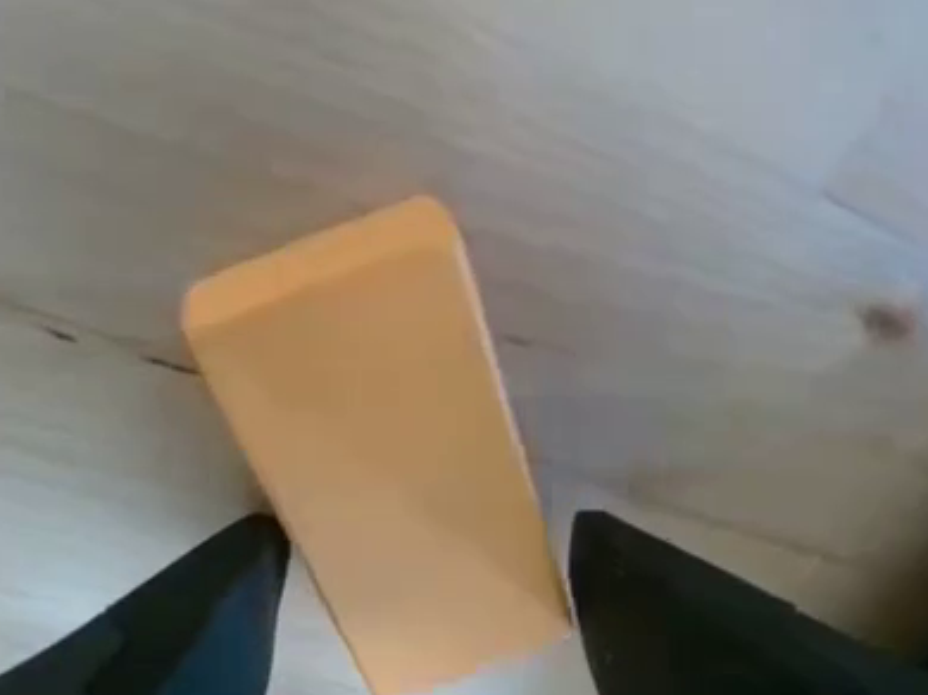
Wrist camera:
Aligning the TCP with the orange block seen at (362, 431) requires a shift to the left.
